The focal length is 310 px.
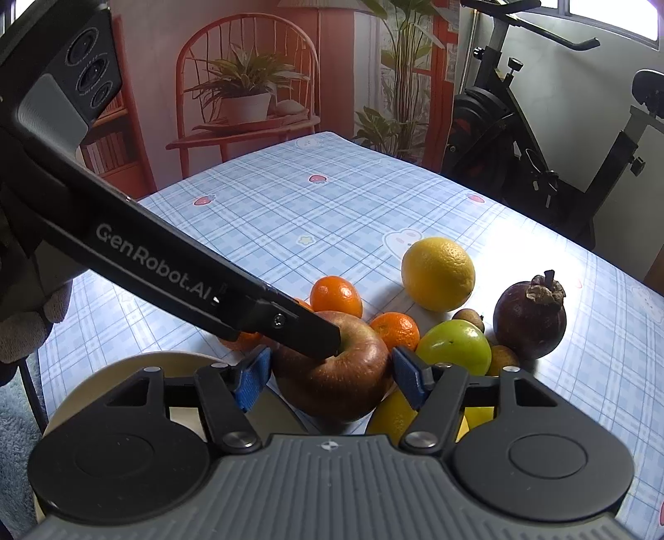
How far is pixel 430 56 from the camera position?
792 mm

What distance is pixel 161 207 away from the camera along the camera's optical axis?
0.378m

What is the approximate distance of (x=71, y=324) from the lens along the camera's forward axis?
0.740 ft

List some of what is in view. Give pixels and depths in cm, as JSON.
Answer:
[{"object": "exercise bike", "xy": [515, 121], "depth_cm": 79.8}, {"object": "potted plant", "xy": [245, 96], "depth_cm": 73.4}, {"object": "red apple", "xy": [336, 378], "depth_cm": 12.0}, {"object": "beige plate", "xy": [120, 370], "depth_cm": 16.7}]

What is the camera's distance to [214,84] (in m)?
0.681

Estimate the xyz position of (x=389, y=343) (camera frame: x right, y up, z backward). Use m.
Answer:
(0.037, -0.042, -0.186)

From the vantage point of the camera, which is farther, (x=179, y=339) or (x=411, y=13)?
(x=411, y=13)

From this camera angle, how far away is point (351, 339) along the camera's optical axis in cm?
13.4

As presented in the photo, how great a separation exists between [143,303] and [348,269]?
0.631 feet

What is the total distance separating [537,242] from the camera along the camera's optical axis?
310 millimetres

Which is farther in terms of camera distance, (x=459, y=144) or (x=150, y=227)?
(x=459, y=144)

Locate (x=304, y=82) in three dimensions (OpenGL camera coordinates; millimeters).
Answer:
(-73, 549, -765)

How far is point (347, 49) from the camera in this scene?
2.383 feet

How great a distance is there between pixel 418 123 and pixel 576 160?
640 millimetres

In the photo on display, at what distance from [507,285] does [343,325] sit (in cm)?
19.8

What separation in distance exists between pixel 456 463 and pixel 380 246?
26.4 centimetres

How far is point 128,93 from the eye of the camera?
0.591 m

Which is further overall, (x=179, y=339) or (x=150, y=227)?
(x=179, y=339)
